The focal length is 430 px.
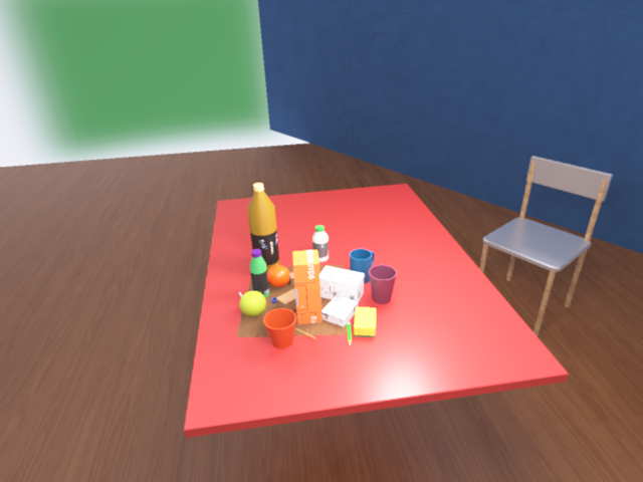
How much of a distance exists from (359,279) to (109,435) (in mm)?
1476

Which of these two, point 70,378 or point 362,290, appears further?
point 70,378

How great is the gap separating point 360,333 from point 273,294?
0.328 meters

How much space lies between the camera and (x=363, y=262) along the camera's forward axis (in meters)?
1.363

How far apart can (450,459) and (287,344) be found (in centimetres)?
110.3

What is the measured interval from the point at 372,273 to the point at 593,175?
5.419 feet

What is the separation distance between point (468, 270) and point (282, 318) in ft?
2.170

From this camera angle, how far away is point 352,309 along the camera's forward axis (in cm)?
125.0

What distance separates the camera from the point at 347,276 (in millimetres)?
1315

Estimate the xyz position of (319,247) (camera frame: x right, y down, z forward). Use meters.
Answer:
(-0.005, 0.023, 1.504)

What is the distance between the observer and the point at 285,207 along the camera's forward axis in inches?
76.16

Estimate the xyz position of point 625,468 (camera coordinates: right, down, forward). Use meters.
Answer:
(1.222, 0.915, 1.749)

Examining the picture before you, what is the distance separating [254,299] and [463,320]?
0.597 meters

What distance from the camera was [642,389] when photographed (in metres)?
2.086

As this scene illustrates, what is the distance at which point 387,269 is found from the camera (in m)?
1.320

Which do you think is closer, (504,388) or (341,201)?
(504,388)

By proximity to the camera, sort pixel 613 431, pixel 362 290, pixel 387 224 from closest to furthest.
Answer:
pixel 362 290 < pixel 387 224 < pixel 613 431

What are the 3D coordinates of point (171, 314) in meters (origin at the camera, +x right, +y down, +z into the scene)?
(-0.934, 0.459, 2.703)

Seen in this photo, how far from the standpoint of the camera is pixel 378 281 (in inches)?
49.59

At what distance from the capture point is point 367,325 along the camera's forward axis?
1.177m

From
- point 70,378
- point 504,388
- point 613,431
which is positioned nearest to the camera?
point 504,388

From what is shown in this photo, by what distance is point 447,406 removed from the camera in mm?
2040
